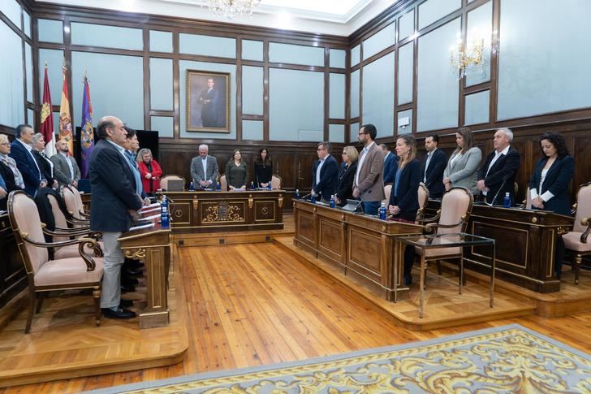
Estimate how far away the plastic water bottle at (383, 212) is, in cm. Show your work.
Edges: (383, 202), (382, 219)
Actual size ≈ 15.1 cm
Size in the image = √((383 − 382)² + (219 − 202)²) = 17 px
Focal length ≈ 390 px
Depth = focal length × actual size / size in the image = 390 × 15.1 / 17 = 346.4 cm
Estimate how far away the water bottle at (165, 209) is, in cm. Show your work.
Edges: (164, 194), (165, 228)
Actual size ≈ 25.9 cm
Size in the image = √((165 − 164)² + (228 − 194)²) = 34 px
Depth = focal length × actual size / size in the image = 390 × 25.9 / 34 = 297.1 cm
